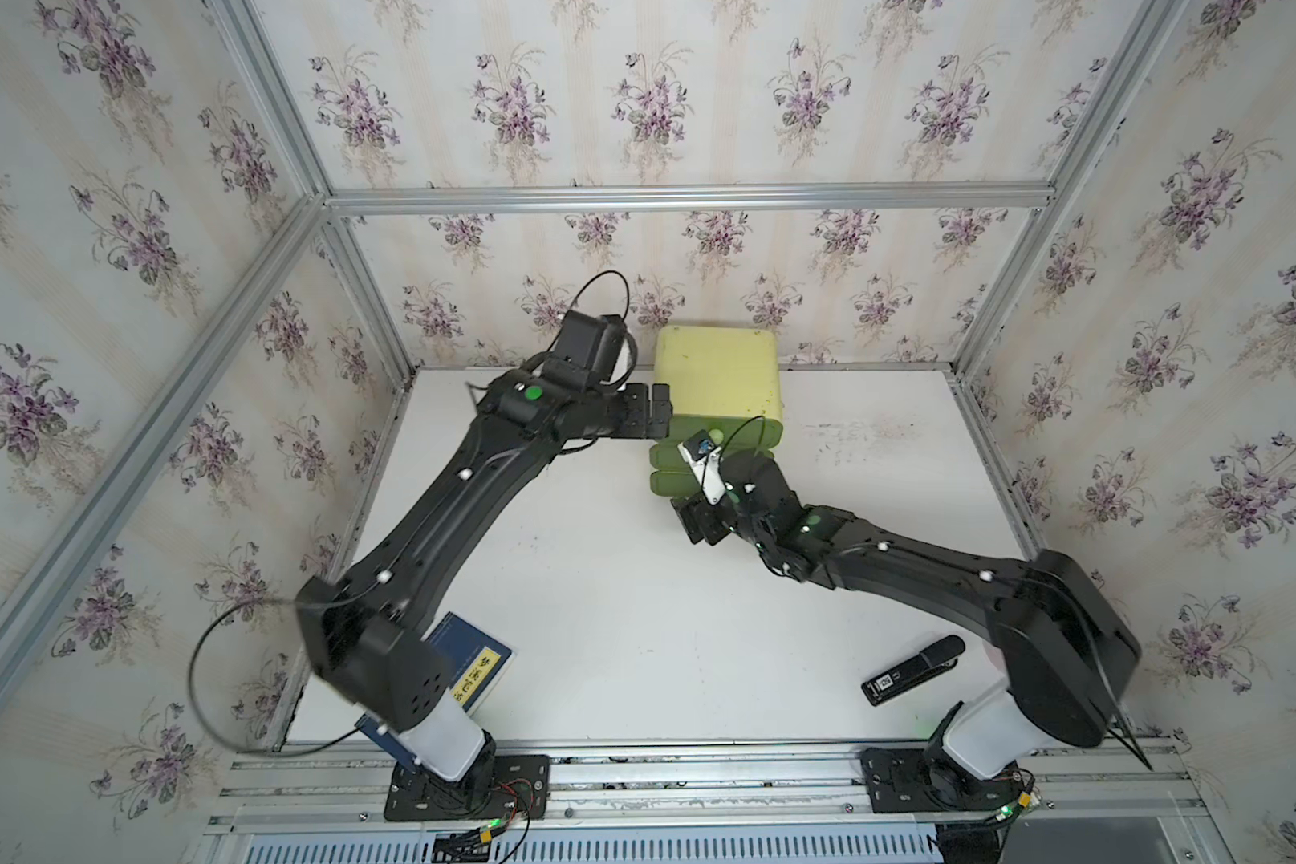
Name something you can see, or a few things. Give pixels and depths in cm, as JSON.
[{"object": "black stapler", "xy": [936, 659], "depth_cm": 80.6}]
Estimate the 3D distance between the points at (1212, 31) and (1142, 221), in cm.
22.7
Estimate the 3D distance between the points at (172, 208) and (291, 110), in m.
0.26
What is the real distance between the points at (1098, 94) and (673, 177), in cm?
63.5
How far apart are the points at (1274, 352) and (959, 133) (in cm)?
50.6
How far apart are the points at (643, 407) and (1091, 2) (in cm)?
81.6
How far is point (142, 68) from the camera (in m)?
0.65
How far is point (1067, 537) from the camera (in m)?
0.98
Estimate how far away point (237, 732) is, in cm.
78.5
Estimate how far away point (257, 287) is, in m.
0.78
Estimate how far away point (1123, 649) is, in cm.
46.8
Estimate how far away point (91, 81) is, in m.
0.60
